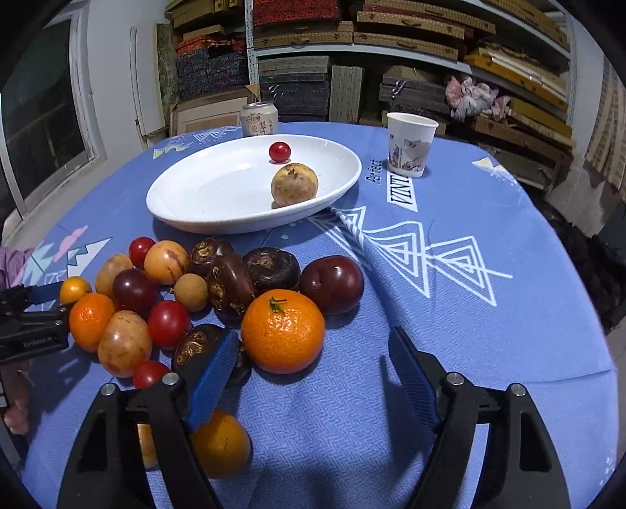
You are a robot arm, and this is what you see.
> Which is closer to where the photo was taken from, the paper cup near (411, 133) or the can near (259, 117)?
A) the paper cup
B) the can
A
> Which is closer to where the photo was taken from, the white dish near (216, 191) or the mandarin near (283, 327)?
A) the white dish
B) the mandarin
B
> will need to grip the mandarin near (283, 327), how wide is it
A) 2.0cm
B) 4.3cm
B
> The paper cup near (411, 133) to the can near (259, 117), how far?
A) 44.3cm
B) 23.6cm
B
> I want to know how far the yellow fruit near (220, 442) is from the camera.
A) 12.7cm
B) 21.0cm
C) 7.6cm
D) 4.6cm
C
